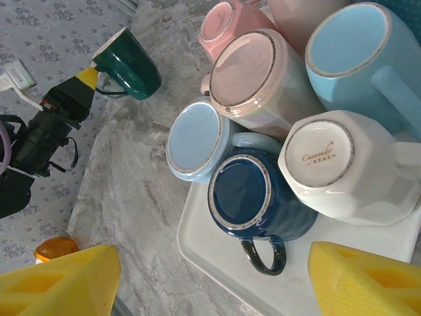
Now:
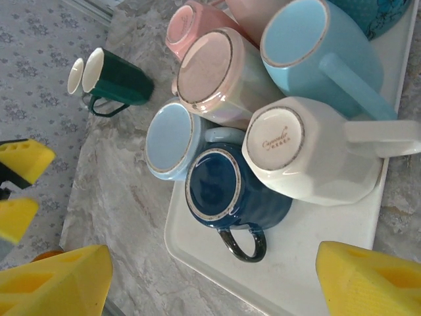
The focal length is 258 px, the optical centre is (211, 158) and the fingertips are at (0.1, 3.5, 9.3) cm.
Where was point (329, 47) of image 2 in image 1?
[386, 59]
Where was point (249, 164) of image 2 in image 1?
[286, 177]
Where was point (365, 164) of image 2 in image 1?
[406, 186]
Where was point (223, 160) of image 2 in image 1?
[252, 168]
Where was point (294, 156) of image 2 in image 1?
[340, 175]
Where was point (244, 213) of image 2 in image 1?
[271, 225]
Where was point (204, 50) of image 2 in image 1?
[243, 51]
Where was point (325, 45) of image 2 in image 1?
[382, 57]
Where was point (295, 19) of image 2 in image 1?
[349, 26]
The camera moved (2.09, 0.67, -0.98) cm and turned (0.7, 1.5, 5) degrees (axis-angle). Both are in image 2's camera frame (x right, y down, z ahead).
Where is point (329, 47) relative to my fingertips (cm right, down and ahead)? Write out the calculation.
Same point in image 1: (386, 59)
Lens distortion: small
Without the rotation = (386, 59) rotated by (-0.7, -1.5, -5) degrees = (367, 50)
Parallax in x = 367 - 329 = 38 px
Pixels from centre = 367 - 211 = 156 px
Depth = (focal length · move right - pixels from centre · move ahead) / parallax = (258 · 2.09 - 156 · (-0.98)) / 38 = (539.22 - (-152.88)) / 38 = 692.1 / 38 = 18.2 cm
Right of the camera = (x - centre x) · depth / focal length = (329 - 211) · 18.2 / 258 = 8.3 cm
Down from the camera = (y - centre y) · depth / focal length = (47 - 158) · 18.2 / 258 = -7.8 cm
From the fingertips = (right, down, depth) - fingertips = (8.3, -7.8, 18.2) - (0.1, 3.5, 9.3) = (8.2, -11.3, 8.9) cm
Between the fingers? no
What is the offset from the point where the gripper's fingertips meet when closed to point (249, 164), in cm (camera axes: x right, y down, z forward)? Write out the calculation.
Same point in image 1: (286, 177)
Lens distortion: small
Without the rotation = (286, 177) rotated by (-0.7, -1.5, -5) degrees = (280, 174)
Parallax in x = 280 - 249 = 31 px
Pixels from centre = 280 - 211 = 69 px
Depth = (focal length · move right - pixels from centre · move ahead) / parallax = (258 · 2.09 - 69 · (-0.98)) / 31 = (539.22 - (-67.62)) / 31 = 606.84 / 31 = 19.6 cm
Right of the camera = (x - centre x) · depth / focal length = (249 - 211) · 19.6 / 258 = 2.9 cm
Down from the camera = (y - centre y) · depth / focal length = (164 - 158) · 19.6 / 258 = 0.5 cm
From the fingertips = (right, down, depth) - fingertips = (2.9, 0.5, 19.6) - (0.1, 3.5, 9.3) = (2.8, -3.0, 10.3) cm
Between the fingers? no
